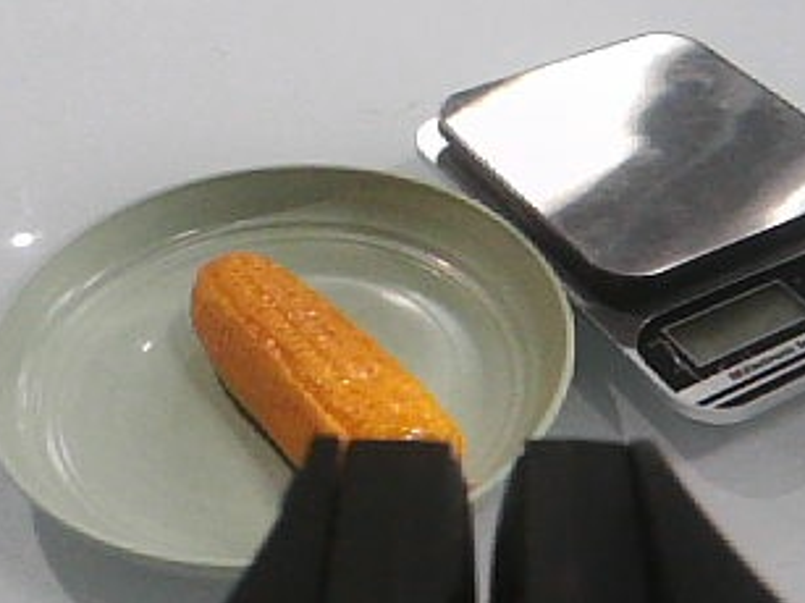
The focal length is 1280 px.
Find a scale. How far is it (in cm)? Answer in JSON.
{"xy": [667, 158], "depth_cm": 50.6}
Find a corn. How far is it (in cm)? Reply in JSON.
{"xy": [318, 360], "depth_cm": 40.2}
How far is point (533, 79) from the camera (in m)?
0.553
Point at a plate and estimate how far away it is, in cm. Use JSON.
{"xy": [100, 391], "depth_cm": 43.7}
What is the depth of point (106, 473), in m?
0.409
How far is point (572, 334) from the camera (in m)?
0.434
